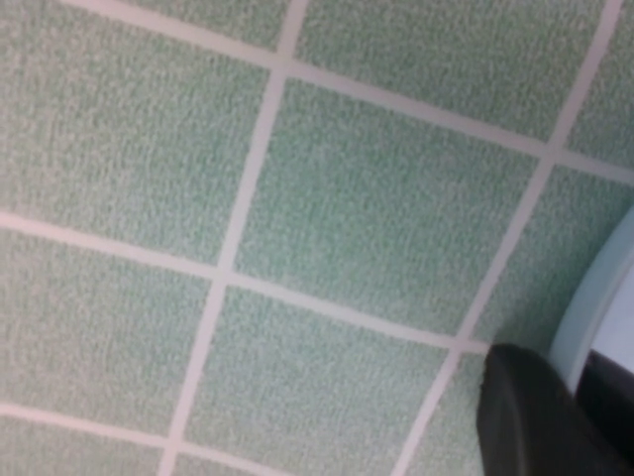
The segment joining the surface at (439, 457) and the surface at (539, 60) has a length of 3.3 in.
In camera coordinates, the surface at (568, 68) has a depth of 4.1 in.
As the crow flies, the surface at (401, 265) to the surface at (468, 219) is 0.6 in.
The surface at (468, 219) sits 4.4 in from the camera.
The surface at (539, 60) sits 4.0 in from the camera.
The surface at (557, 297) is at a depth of 4.6 in.
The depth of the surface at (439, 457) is 5.2 in.
